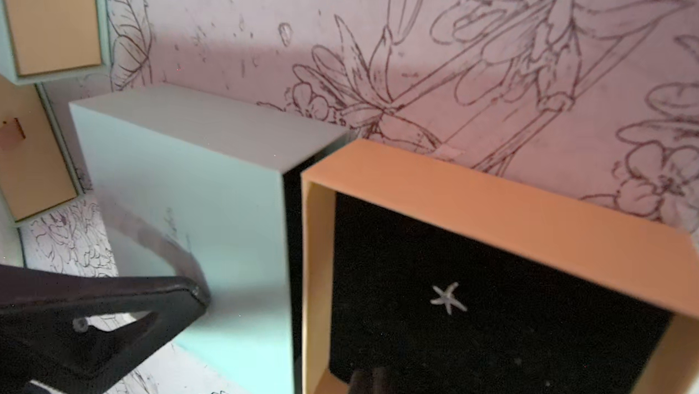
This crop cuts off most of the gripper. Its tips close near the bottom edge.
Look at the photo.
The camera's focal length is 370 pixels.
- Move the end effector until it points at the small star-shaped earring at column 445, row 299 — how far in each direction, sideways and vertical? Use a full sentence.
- The horizontal and vertical correction to target the small star-shaped earring at column 445, row 299 is 0.019 metres to the right and 0.015 metres up.
